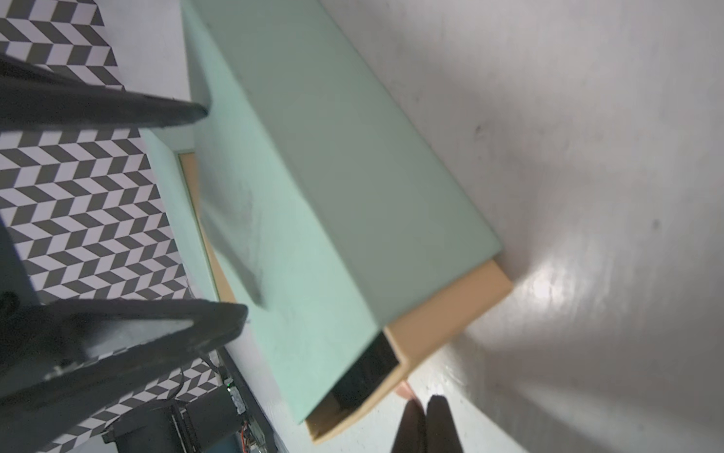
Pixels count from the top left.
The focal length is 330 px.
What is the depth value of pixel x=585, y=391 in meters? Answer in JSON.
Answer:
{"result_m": 0.065}
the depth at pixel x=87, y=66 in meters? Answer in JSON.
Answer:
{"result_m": 0.519}
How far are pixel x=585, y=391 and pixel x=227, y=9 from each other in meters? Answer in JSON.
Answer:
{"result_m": 0.118}
